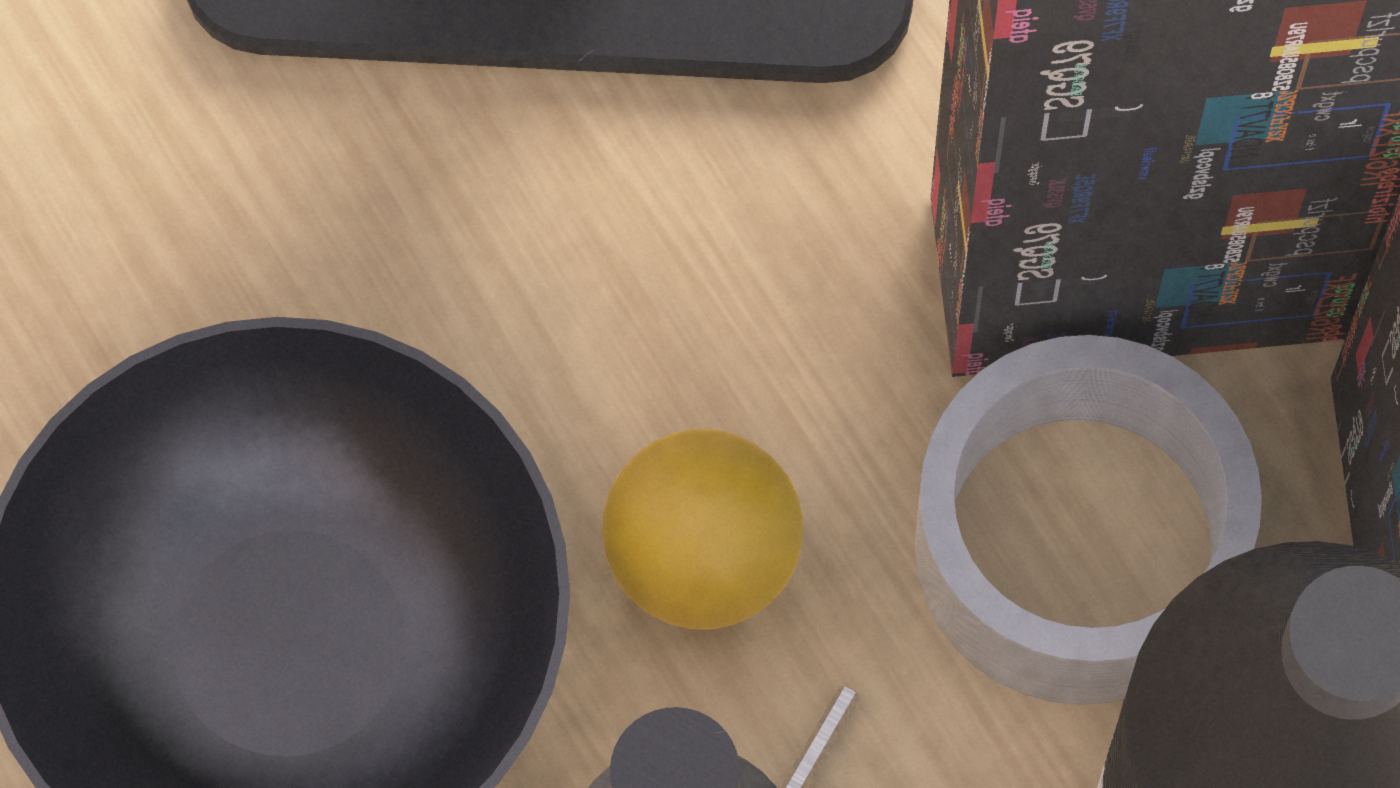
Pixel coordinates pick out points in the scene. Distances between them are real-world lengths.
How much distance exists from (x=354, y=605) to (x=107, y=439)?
8.5 centimetres

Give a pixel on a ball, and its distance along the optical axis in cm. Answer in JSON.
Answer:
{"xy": [702, 529], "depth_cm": 122.3}

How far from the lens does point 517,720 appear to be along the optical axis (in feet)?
4.020

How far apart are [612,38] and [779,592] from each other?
7.23 inches

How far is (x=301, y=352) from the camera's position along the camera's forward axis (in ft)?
4.129

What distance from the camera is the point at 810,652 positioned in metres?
1.269

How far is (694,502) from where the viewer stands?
4.017 ft

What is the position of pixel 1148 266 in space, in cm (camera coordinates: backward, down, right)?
(-121.9, -3.5, 12.3)

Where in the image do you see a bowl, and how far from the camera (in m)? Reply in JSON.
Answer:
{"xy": [277, 572], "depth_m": 1.275}

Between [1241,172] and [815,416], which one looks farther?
[815,416]

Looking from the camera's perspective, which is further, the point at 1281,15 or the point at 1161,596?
the point at 1161,596

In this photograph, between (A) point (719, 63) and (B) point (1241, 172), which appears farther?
(A) point (719, 63)

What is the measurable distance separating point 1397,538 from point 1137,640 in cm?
7.7

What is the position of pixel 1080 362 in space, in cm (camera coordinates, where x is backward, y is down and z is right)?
(-124.5, -0.9, 10.7)

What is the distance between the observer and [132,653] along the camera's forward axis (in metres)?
1.266

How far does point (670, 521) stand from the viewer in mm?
1225

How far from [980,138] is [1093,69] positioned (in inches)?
1.89

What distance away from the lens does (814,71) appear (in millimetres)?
1317

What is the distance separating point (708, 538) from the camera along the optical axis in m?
1.223
